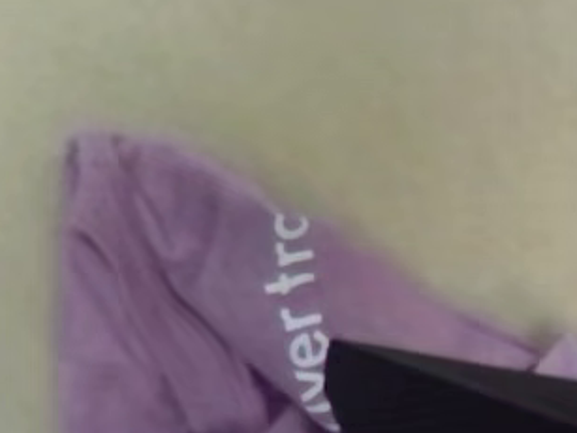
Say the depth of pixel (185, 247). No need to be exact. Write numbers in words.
twenty-one centimetres
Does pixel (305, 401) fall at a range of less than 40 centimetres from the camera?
yep
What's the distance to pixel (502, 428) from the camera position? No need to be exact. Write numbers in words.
seven centimetres
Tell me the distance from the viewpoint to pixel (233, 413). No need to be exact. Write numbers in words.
twenty-one centimetres
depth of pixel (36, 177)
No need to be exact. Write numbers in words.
twenty-one centimetres
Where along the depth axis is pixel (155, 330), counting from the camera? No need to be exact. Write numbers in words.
twenty-one centimetres
